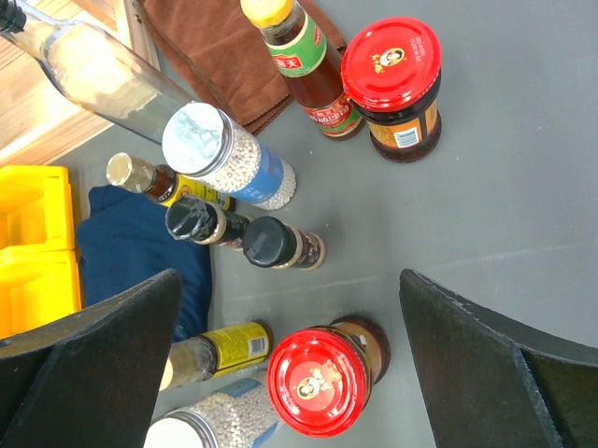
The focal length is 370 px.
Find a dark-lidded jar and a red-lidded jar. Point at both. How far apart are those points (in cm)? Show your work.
Dark-lidded jar: pixel (273, 243), depth ≈ 28.7 cm
Red-lidded jar: pixel (391, 61), depth ≈ 24.3 cm
Difference in the image plane ≈ 14.8 cm
Depth difference = 28.7 − 24.3 = 4.4 cm
Distance = √(difference in the image plane² + depth difference²) = √(14.8² + 4.4²) = 15.4 cm
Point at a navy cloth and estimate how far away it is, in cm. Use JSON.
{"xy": [127, 246], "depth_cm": 43.5}
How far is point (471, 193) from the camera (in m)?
0.338
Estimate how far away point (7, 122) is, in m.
0.607
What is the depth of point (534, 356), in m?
0.067
